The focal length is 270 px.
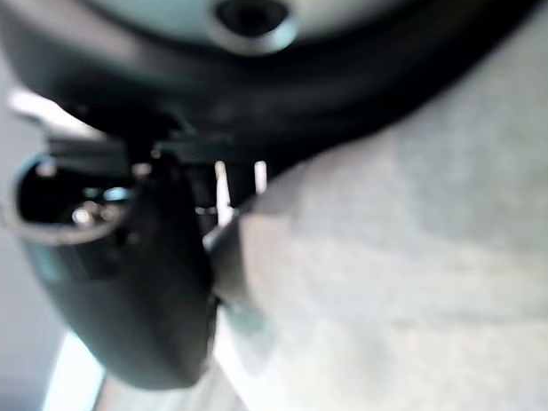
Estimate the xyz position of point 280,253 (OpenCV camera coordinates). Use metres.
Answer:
(0.002, 0.015, 0.082)

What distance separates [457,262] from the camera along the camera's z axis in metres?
0.060

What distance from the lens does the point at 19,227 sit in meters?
0.068

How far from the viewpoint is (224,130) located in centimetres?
6.5

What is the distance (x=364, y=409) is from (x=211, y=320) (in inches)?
2.23

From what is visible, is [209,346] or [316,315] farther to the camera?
[209,346]

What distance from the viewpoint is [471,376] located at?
61 mm

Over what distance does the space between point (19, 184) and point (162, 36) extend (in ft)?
0.189

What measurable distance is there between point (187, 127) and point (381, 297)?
0.065 meters

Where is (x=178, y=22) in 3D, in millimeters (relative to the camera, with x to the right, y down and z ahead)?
(-17, -32, 49)

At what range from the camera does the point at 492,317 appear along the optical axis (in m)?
0.058

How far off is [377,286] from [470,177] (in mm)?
33

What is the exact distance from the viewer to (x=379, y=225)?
66 millimetres

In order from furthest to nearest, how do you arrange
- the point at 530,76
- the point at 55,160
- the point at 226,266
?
1. the point at 226,266
2. the point at 55,160
3. the point at 530,76

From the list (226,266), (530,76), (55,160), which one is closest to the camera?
(530,76)

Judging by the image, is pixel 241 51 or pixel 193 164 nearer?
pixel 241 51

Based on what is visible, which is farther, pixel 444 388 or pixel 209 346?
pixel 209 346

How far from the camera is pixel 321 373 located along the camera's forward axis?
8.2cm

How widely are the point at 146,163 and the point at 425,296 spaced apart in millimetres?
76

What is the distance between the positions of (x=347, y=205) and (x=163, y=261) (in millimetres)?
52

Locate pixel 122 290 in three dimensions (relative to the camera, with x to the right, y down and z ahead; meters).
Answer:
(-0.038, 0.021, 0.067)

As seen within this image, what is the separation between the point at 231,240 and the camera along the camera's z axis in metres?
0.093

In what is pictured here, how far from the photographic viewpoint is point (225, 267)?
0.303ft
